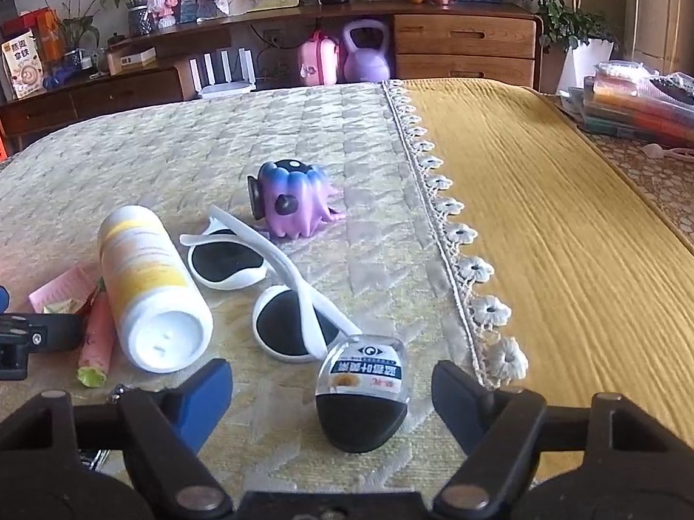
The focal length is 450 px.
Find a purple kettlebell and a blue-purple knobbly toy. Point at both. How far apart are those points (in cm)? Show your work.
Purple kettlebell: pixel (365, 63), depth: about 148.3 cm
Blue-purple knobbly toy: pixel (291, 192), depth: about 25.2 cm
Gap in the image plane: about 67.3 cm
Depth gap = 148.3 - 25.2 = 123.1 cm
Distance = sqrt(gap in the image plane^2 + depth gap^2) = sqrt(67.3^2 + 123.1^2) = 140.3 cm
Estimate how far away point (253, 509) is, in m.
0.054
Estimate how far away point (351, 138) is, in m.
0.409
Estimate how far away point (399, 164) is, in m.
0.359
